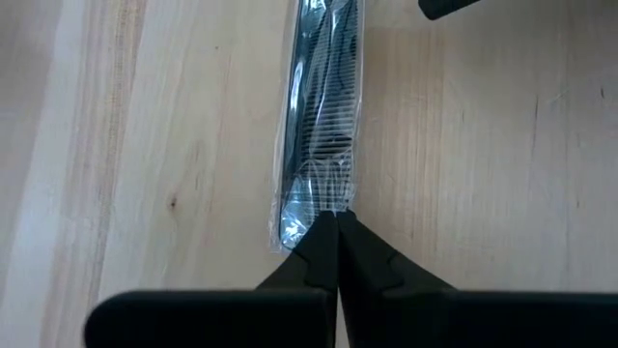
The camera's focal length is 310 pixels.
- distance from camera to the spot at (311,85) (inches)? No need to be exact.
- About 5 inches.
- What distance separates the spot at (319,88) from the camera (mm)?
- Looks like 128 millimetres.
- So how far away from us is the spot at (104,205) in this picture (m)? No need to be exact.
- The camera is 0.14 metres from the spot at (104,205).
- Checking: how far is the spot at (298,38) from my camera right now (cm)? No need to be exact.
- Maybe 13 centimetres.
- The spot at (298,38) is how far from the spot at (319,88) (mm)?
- Straight line: 25 millimetres.
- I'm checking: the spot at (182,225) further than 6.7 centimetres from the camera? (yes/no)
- Yes.
